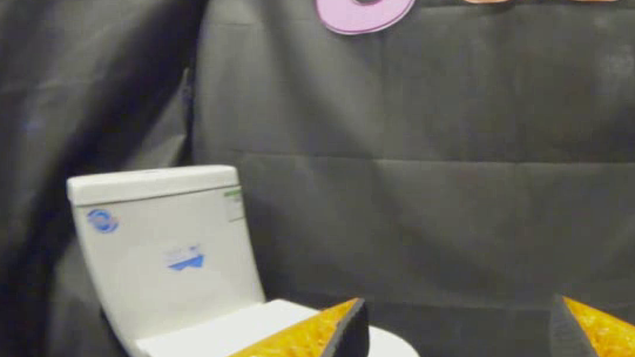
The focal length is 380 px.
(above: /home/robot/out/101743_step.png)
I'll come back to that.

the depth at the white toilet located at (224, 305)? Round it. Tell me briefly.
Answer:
73 cm from the camera.
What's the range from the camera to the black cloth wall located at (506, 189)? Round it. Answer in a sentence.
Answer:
It's roughly 67 cm from the lens.
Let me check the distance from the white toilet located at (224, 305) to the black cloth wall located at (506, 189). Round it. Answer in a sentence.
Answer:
I'd say 62 cm.
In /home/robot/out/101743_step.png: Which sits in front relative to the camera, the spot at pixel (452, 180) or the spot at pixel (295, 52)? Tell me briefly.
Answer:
The spot at pixel (452, 180), I think.
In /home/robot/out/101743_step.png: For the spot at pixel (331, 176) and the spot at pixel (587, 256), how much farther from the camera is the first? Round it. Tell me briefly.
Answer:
26 cm behind.
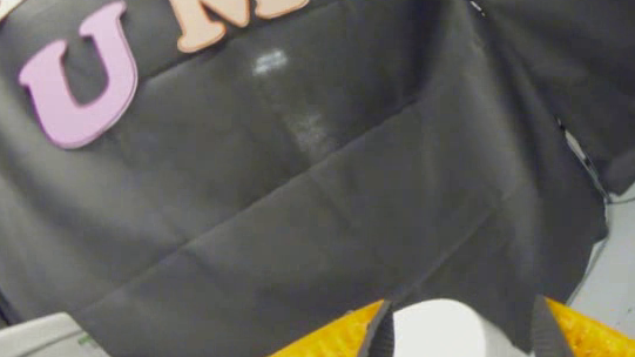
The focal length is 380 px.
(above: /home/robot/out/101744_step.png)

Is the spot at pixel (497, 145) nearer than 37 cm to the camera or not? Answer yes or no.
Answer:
no
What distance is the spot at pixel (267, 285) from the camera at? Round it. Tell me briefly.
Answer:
Depth: 67 cm.
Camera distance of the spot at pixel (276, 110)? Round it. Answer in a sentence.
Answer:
It's roughly 77 cm from the lens.
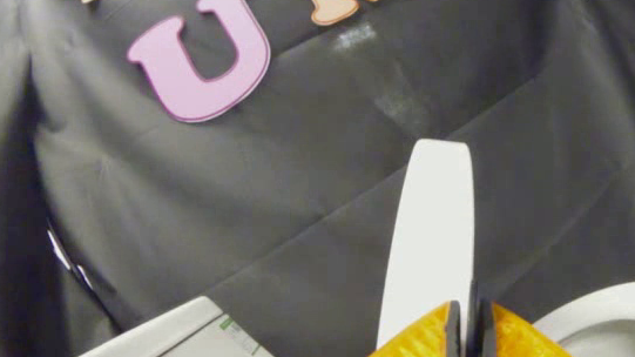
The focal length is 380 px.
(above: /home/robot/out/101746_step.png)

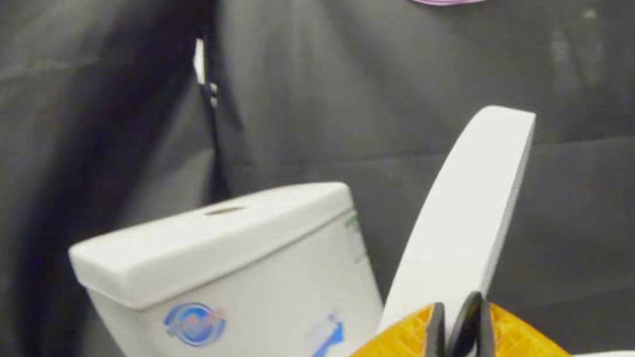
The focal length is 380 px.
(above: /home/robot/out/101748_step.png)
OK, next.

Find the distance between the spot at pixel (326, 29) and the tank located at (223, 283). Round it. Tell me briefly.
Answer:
Around 54 cm.
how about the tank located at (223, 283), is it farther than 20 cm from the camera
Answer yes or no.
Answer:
yes
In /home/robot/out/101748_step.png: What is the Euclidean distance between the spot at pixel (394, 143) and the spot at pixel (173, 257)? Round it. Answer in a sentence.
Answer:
They're about 48 cm apart.
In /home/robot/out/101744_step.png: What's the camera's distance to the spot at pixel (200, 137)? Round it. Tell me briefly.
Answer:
Estimated at 73 cm.
